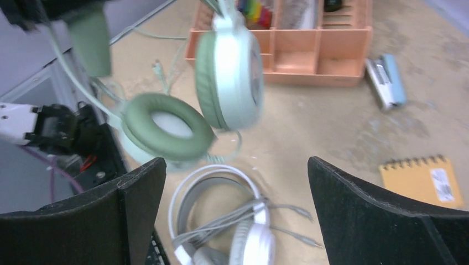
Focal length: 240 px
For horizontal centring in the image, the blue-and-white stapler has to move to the left.
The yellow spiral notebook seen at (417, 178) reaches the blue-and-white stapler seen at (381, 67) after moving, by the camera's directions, 32 mm left, 196 mm up and 47 mm forward.
